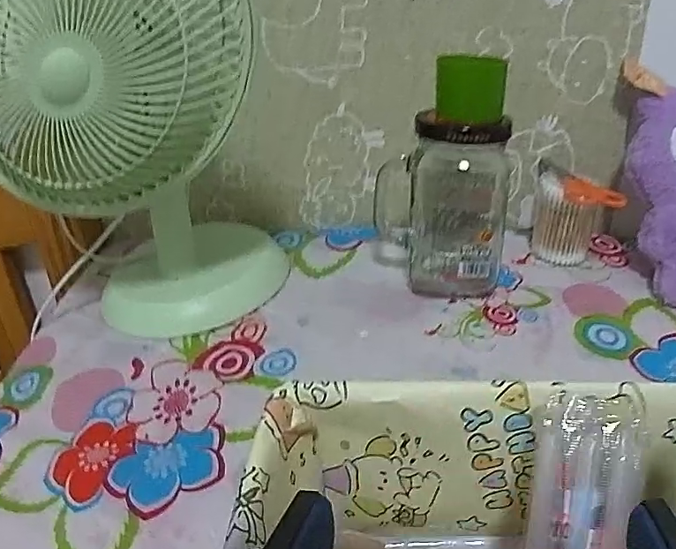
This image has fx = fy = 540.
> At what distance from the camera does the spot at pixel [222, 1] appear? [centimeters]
28 centimeters
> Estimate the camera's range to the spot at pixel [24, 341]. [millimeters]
629 millimeters
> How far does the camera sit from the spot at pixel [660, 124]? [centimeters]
41 centimeters
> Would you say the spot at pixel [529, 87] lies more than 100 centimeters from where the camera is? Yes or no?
no
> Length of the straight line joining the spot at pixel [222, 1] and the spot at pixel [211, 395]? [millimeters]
241 millimeters
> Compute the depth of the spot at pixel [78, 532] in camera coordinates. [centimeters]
25 centimeters
